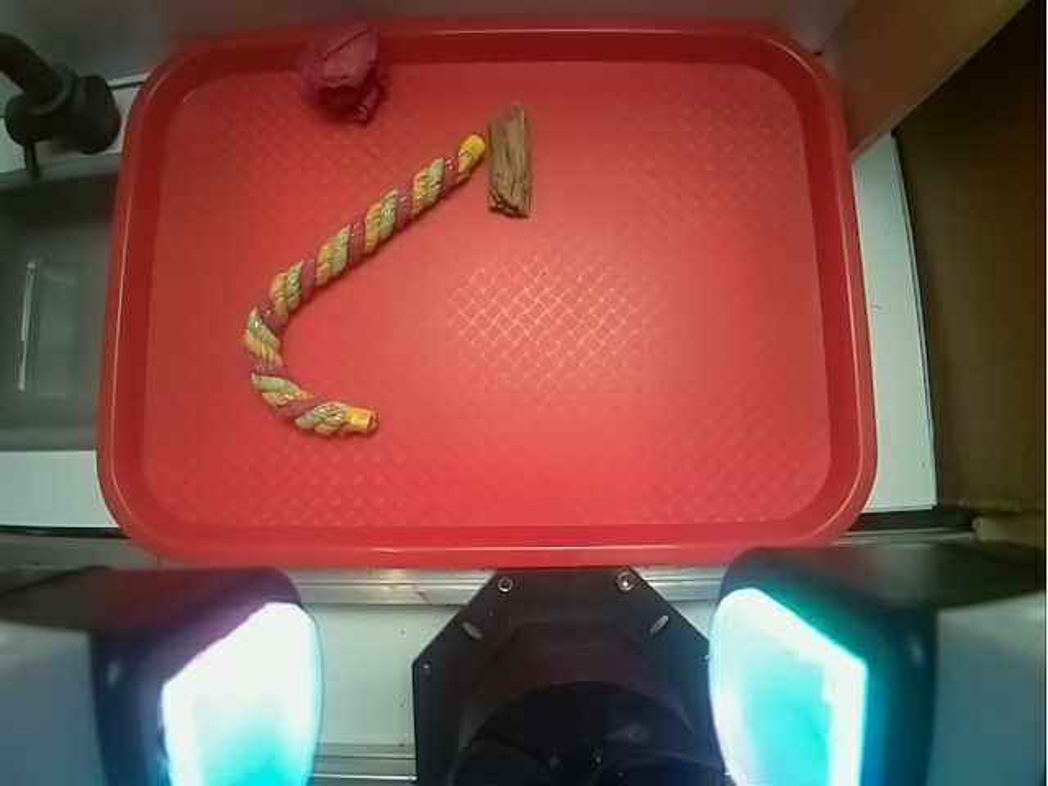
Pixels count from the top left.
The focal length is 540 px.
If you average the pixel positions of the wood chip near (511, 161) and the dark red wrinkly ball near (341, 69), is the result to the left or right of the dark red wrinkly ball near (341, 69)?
Right
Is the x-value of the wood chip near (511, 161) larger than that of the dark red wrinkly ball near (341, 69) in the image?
Yes
